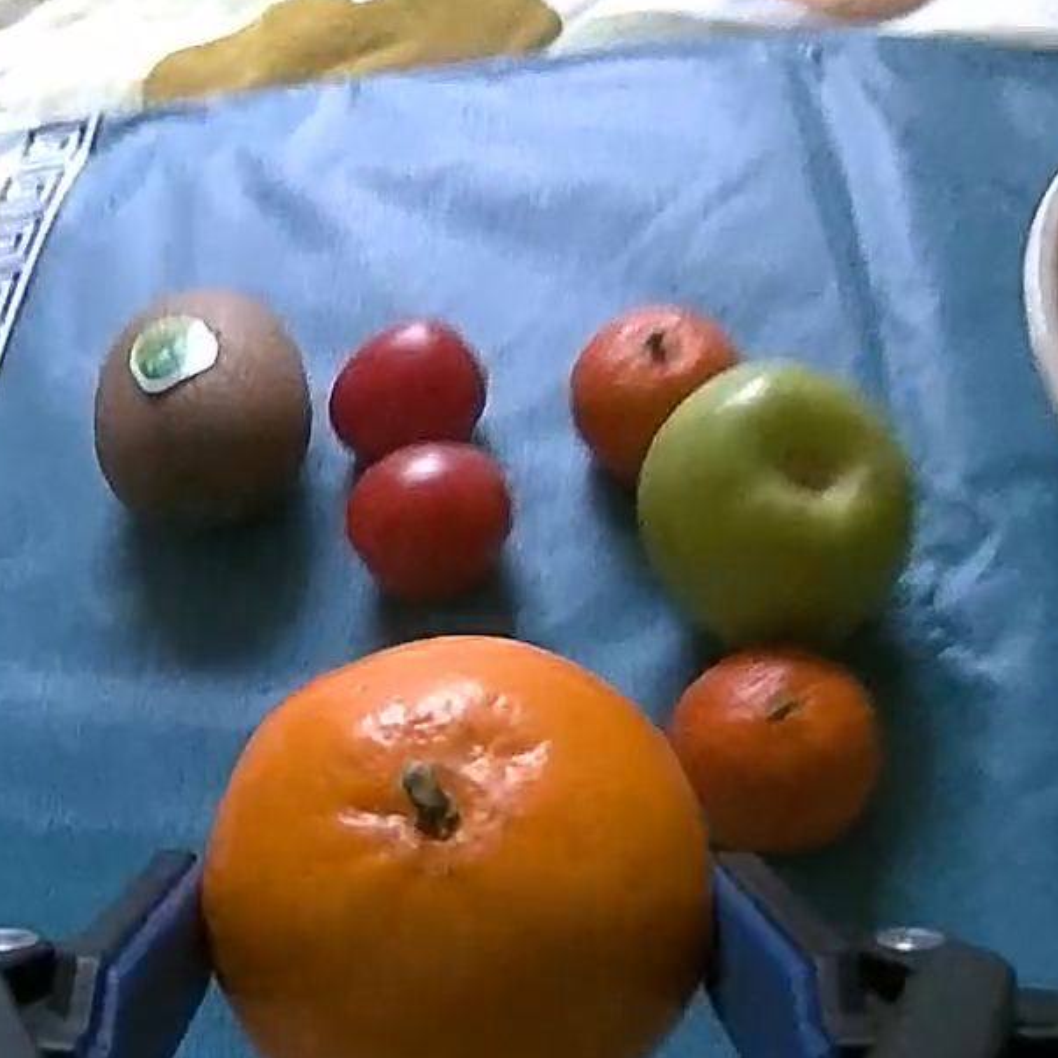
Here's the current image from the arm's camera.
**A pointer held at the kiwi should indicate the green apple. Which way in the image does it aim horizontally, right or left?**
Right.

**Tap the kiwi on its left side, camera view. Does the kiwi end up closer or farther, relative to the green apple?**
Closer.

